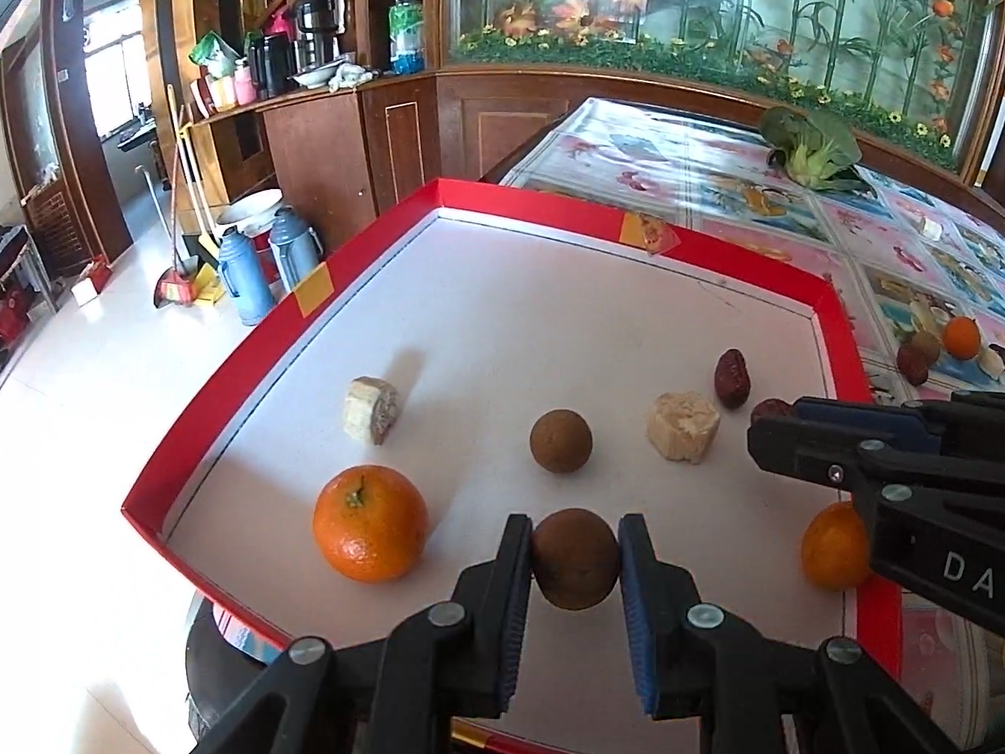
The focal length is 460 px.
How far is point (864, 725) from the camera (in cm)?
4.6
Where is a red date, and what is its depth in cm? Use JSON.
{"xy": [731, 377], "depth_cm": 18.8}
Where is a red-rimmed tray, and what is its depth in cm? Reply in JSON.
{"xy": [548, 203], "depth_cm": 25.8}
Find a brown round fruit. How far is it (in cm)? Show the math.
Pixel: (561, 440)
Opposite edges: (561, 409), (561, 474)
Size in the image = 474 - 409 = 65 px
Actual size: about 2.2 cm
Depth = focal length * actual size / size in the image = 460 * 2.2 / 65 = 15.6 cm
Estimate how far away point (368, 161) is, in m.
1.171
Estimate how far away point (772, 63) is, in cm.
96.7
